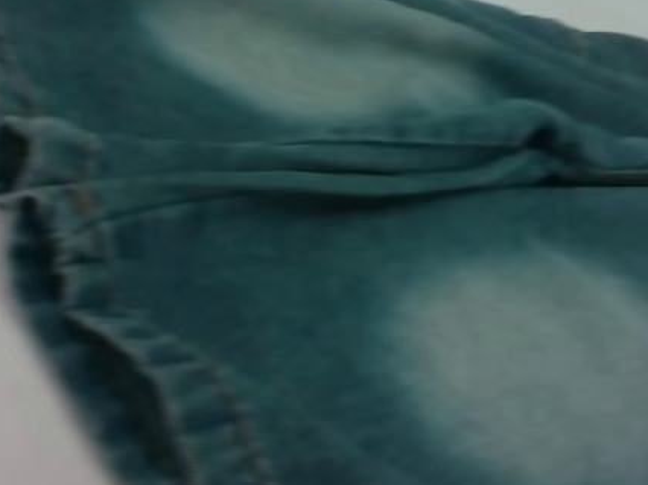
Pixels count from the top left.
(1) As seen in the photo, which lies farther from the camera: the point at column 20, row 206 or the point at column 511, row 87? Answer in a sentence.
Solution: In terms of distance to the camera, between the point at column 20, row 206 and the point at column 511, row 87 the larger belongs to the point at column 511, row 87.
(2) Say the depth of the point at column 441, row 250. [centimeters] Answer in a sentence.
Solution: The estimated depth of the point at column 441, row 250 from the camera is 34.2 cm.
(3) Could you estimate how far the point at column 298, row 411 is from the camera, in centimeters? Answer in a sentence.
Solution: The image puts the point at column 298, row 411 at a depth of 25.0 cm.
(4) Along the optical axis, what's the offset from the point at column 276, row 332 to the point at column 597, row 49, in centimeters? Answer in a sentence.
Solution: Relative to the point at column 276, row 332, the point at column 597, row 49 is further back by 28.7 cm.
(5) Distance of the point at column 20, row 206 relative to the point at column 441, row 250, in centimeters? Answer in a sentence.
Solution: The 3D distance between the point at column 441, row 250 and the point at column 20, row 206 comes to 15.5 cm.
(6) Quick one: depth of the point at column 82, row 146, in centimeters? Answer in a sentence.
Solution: The image puts the point at column 82, row 146 at a depth of 26.0 cm.
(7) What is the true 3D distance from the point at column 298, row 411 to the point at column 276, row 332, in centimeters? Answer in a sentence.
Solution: The point at column 298, row 411 and the point at column 276, row 332 are 2.8 cm apart.
